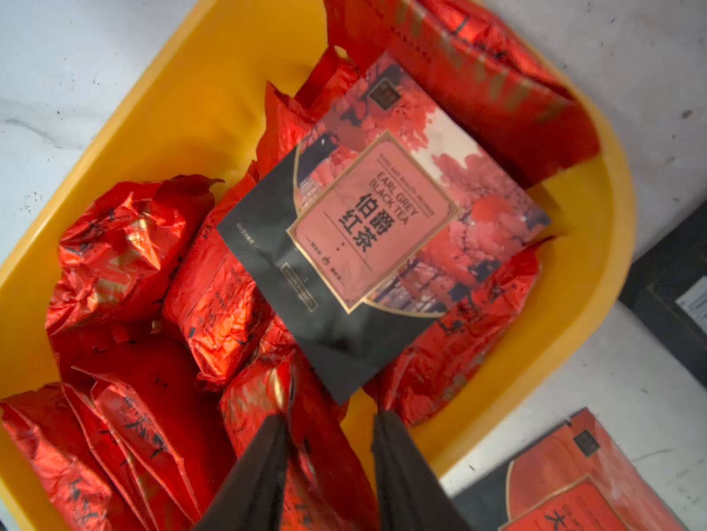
[INFO] Distance (pixel (198, 193), pixel (166, 306)) (centimeters): 5.6
[INFO] estimated depth of pixel (166, 306) (centimeters): 14.3
[INFO] pixel (5, 318) depth estimate (centimeters): 11.1
[INFO] range to pixel (477, 218) (centimeters): 10.2
